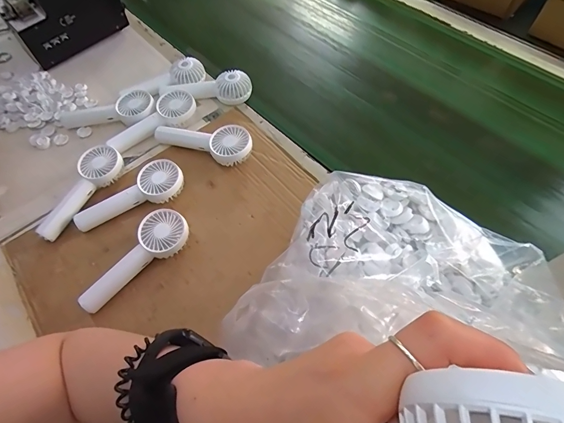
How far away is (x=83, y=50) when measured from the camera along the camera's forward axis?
59.4 cm

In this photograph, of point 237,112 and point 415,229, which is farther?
point 237,112

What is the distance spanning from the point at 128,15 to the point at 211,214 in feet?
1.55

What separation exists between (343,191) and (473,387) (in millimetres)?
223

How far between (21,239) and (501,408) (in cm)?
50.2

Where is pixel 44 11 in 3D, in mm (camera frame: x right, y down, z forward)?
(-392, -329, 524)

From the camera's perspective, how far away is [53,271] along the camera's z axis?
1.276ft

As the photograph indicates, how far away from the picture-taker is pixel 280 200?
453mm

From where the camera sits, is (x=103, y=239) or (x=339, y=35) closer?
(x=103, y=239)

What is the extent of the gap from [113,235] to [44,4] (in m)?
0.40

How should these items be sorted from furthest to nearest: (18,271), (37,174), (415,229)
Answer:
1. (37,174)
2. (18,271)
3. (415,229)

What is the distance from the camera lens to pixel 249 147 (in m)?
0.46

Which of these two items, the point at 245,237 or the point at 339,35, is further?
the point at 339,35

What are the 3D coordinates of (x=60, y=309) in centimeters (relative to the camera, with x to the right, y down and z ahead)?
(-25.4, 11.2, 36.6)

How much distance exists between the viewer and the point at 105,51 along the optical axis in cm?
59.5

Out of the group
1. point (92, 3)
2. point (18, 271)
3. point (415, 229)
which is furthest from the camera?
point (92, 3)

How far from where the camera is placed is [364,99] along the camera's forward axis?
0.57 metres

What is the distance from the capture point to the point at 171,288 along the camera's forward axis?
0.38m

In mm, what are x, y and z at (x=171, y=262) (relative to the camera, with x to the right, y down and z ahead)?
(-135, 62, 401)

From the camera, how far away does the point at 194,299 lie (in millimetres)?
380

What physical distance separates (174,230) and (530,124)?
57.8 centimetres

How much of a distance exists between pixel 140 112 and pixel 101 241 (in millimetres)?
198

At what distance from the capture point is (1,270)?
0.39 meters
